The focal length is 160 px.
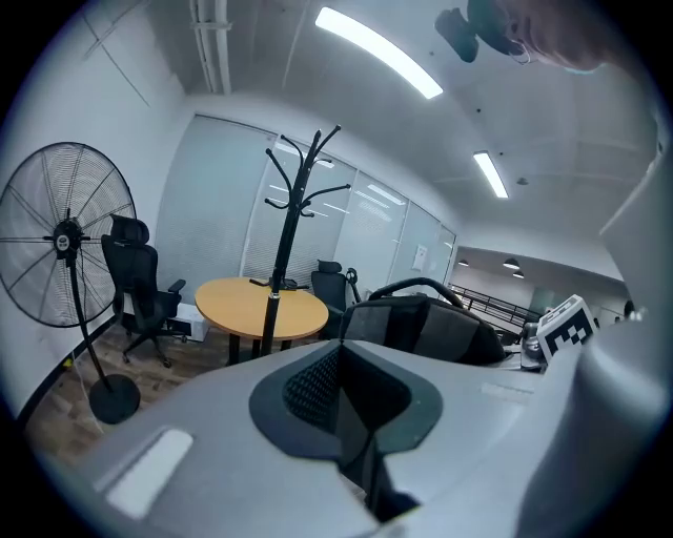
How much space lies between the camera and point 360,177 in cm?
192.2

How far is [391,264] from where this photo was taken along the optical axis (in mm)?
2463

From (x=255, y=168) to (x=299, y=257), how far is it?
3.598ft

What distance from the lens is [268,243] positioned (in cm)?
162.5

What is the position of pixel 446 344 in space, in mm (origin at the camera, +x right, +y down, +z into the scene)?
(139, 101, 169)

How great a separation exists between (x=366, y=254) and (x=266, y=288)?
1.41 m

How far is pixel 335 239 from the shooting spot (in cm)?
195.4

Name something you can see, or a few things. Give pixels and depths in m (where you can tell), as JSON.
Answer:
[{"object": "backpack", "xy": [421, 327], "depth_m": 0.200}, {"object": "rack", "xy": [285, 243]}, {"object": "fan", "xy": [63, 236]}, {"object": "worktop", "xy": [258, 306], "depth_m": 0.957}]

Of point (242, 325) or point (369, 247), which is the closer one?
point (242, 325)

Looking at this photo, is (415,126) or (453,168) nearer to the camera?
(415,126)

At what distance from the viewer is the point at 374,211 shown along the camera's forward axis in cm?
212.8

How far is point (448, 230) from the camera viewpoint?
3057 millimetres

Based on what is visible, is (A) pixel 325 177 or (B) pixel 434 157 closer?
(A) pixel 325 177

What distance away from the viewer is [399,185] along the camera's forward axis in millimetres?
2213

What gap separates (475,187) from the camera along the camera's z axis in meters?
2.12

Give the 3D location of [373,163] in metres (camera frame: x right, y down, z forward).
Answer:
(0.497, -1.444, 1.965)

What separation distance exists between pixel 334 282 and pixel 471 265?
418.0 cm

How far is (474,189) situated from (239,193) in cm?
363.3
